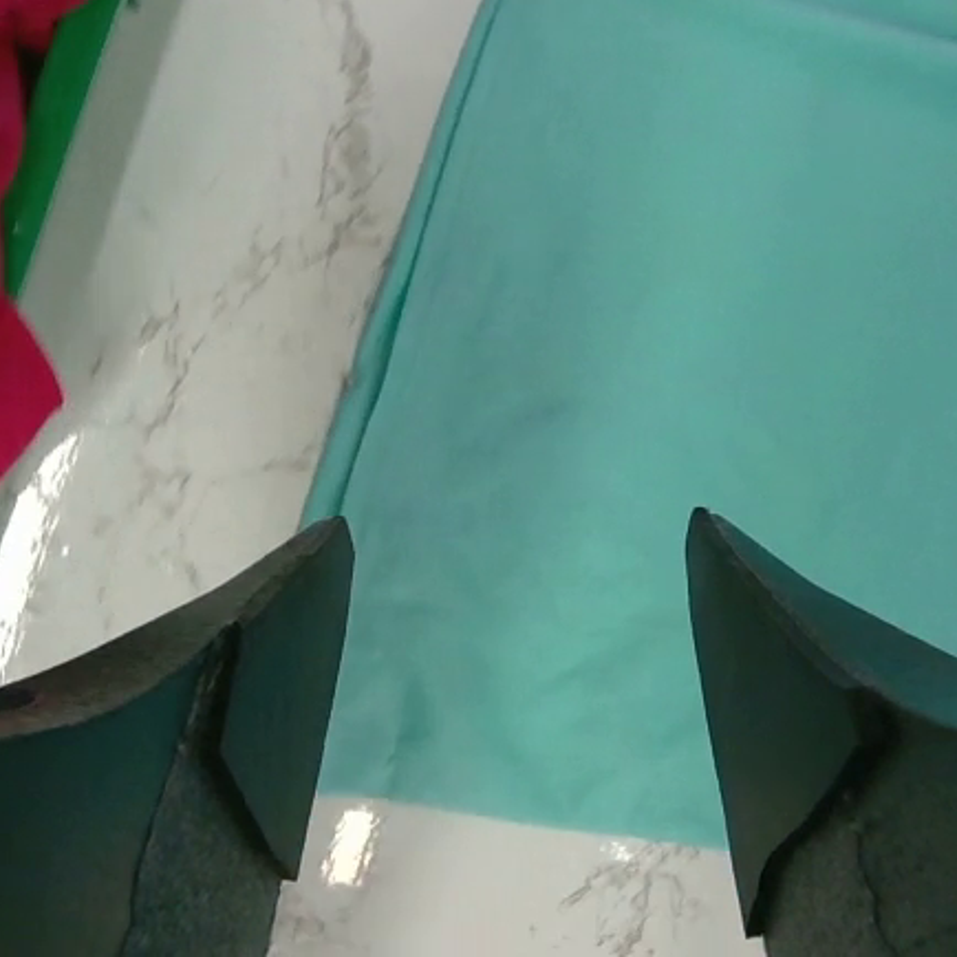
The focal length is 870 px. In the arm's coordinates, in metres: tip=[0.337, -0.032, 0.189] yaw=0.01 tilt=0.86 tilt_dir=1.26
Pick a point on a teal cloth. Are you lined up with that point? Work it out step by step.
Teal cloth: at (772, 245)
Spot straight below the gripper: (350, 446)
Offset right in the image ~ 0.183 m
Offset up in the image ~ 0.080 m
Image right, in the arm's axes = (cos(yaw), sin(yaw)) = (cos(0.01), sin(0.01)) = (1.000, 0.010)
Image up, in the arm's axes = (-sin(yaw), cos(yaw)) = (-0.010, 1.000)
Move = offset right * image right + offset up * image up = 0.183 * (1.000, 0.010) + 0.080 * (-0.010, 1.000) = (0.182, 0.082) m
Target = tip + move = (0.337, -0.032) + (0.182, 0.082) = (0.519, 0.050) m
Distance to move = sqrt(0.182**2 + 0.082**2) = 0.200 m
Lined up (within 0.02 m)? 0.200 >= 0.02, so no
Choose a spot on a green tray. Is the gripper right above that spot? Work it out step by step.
Green tray: at (18, 250)
Spot straight below the gripper: (350, 446)
Offset right in the image ~ -0.096 m
Offset up in the image ~ 0.062 m
Image right, in the arm's axes = (cos(yaw), sin(yaw)) = (cos(0.01), sin(0.01)) = (1.000, 0.010)
Image up, in the arm's axes = (-sin(yaw), cos(yaw)) = (-0.010, 1.000)
Move = offset right * image right + offset up * image up = -0.096 * (1.000, 0.010) + 0.062 * (-0.010, 1.000) = (-0.097, 0.061) m
Target = tip + move = (0.337, -0.032) + (-0.097, 0.061) = (0.240, 0.029) m
Distance to move = sqrt((-0.097)**2 + 0.061**2) = 0.115 m
Lined up (within 0.02 m)? 0.115 >= 0.02, so no
